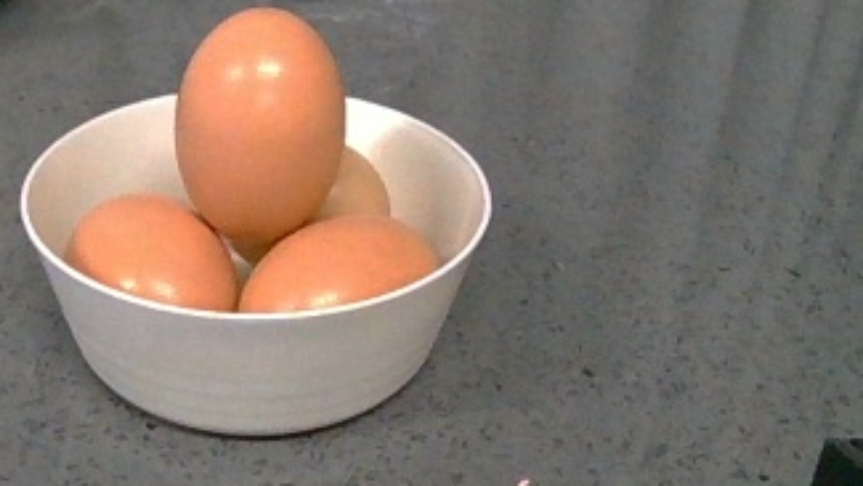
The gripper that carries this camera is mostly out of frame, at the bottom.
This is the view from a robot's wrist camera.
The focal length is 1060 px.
If I wanted my jaws lined up with the bowl at pixel column 253, row 359, how far would I slide sideways (millimeters)? Answer: left 13
How far to the left or right of where the gripper is pointing is the egg at pixel column 261, row 123 (millimeters)? Answer: left 12
Measured only along the gripper's pointing direction, how far away from the fingertips is the egg at pixel column 261, row 123 (millimeters)? Answer: 156
Would a 80 millimetres advance of the TCP along its approach vector fall short of the bowl at pixel column 253, row 359? (yes/no) Answer: Yes
